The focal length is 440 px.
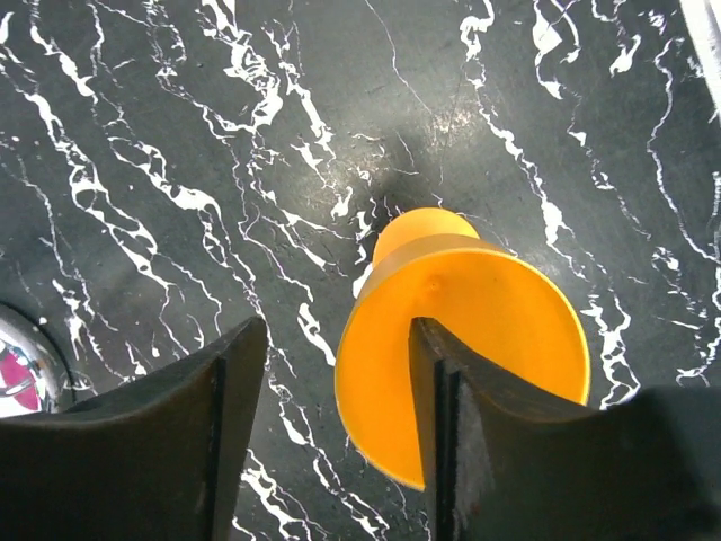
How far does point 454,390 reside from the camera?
9.1cm

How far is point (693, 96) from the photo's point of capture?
0.854ft

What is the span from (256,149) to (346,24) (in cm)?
9.4

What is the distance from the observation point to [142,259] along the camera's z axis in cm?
31.5

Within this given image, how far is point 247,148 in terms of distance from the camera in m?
0.289

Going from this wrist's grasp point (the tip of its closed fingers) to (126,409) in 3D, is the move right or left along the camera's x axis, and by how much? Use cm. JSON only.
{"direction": "left", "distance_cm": 2.8}

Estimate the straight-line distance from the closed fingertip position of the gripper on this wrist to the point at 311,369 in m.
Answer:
0.186

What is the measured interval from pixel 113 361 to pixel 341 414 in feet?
0.879

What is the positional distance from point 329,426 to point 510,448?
0.296 metres

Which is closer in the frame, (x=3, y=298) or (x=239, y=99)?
(x=239, y=99)

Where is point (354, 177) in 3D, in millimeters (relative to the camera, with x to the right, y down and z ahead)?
(-5, -63, 288)

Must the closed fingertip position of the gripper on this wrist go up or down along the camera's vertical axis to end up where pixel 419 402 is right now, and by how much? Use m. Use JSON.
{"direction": "down", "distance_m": 0.021}

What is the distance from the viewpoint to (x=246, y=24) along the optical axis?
27.0 centimetres

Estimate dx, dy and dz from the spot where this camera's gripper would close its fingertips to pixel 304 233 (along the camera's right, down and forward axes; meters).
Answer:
(-0.030, -0.044, 0.151)

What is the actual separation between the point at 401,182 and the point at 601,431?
0.254m

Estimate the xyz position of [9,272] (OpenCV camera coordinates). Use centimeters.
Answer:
(-26.2, -0.2, 32.6)

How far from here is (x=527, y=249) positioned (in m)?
0.292

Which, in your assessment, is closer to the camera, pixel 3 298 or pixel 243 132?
pixel 243 132

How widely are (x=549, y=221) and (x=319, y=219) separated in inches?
5.91

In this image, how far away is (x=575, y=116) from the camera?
0.880 ft

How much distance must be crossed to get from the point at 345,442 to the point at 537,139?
0.254 metres

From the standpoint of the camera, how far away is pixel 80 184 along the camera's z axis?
305 mm

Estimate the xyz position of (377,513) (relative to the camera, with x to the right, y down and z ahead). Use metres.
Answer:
(0.013, 0.192, 0.354)

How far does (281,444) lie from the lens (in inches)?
13.56

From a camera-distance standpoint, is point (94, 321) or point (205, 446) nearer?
point (205, 446)

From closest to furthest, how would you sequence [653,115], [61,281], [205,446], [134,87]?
[205,446]
[653,115]
[134,87]
[61,281]

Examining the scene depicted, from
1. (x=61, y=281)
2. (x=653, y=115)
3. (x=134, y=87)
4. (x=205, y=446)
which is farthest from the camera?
(x=61, y=281)
